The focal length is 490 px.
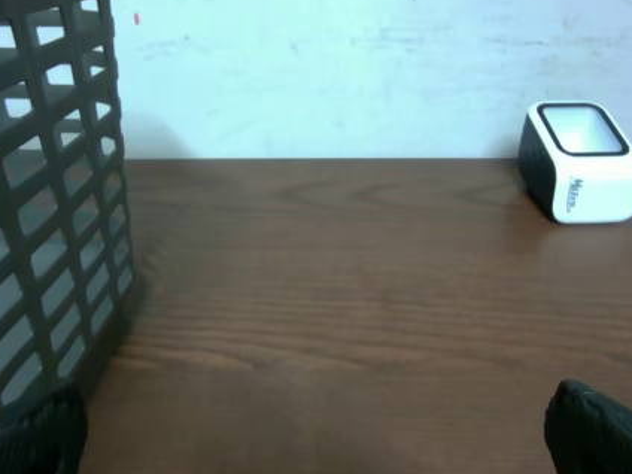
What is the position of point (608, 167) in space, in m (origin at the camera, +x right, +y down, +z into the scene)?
(0.272, -0.064, 0.448)

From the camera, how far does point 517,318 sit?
1.197ft

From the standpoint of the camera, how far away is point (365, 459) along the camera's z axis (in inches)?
10.56

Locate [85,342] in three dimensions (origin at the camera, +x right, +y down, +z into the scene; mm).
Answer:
(-134, 61, 279)

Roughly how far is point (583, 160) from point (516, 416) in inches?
10.67

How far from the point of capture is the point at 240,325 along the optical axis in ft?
1.181

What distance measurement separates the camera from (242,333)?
354 millimetres

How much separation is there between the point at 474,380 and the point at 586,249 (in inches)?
8.22

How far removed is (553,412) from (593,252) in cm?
40.0

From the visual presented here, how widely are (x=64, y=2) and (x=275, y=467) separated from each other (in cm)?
25.7

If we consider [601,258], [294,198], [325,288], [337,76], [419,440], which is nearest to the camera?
[419,440]

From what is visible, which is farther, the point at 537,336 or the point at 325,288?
the point at 325,288

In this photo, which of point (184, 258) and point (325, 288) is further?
point (184, 258)

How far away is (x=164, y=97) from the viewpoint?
1.926ft

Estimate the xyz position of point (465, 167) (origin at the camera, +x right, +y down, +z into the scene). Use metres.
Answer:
(0.186, -0.086, 0.601)

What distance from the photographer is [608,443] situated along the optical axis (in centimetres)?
7.7

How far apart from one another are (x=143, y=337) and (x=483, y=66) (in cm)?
47.4

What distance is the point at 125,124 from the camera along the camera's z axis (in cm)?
60.6

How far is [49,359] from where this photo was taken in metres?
0.240

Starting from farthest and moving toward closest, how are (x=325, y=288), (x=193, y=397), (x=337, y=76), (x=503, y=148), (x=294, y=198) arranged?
1. (x=503, y=148)
2. (x=337, y=76)
3. (x=294, y=198)
4. (x=325, y=288)
5. (x=193, y=397)

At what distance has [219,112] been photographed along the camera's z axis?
1.961ft

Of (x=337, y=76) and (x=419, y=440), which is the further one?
(x=337, y=76)

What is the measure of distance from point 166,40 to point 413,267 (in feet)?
1.248
